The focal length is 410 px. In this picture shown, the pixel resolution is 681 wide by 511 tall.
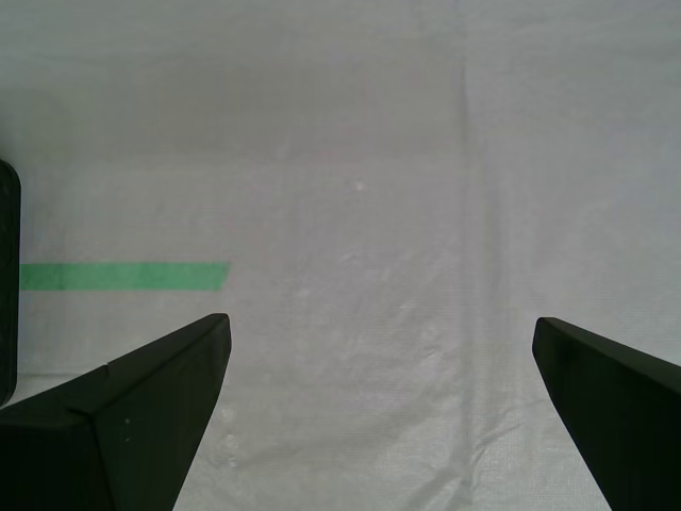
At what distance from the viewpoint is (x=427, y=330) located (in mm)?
280

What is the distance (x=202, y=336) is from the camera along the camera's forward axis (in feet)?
0.291

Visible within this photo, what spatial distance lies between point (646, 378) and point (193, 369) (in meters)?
0.086

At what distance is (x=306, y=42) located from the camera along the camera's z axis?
285mm

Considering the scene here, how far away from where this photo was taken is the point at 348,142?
28.3cm

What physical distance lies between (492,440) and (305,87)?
0.276 m

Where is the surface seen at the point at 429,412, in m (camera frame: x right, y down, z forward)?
(0.056, 0.107, 0.281)

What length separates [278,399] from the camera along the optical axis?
11.04 inches

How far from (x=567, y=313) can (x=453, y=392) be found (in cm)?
9.5

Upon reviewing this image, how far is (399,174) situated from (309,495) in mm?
229

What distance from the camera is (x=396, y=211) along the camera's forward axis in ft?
0.924

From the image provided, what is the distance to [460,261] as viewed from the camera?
28.0 centimetres

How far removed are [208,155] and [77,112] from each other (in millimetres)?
100

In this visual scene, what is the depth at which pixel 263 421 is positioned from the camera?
0.280 meters

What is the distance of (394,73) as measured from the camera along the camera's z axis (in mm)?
283

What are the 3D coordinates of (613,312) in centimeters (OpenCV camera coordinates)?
(18.2, 3.8, 27.9)

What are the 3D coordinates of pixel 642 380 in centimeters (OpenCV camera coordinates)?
(5.2, 2.2, 7.2)

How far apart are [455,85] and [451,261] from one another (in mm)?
121
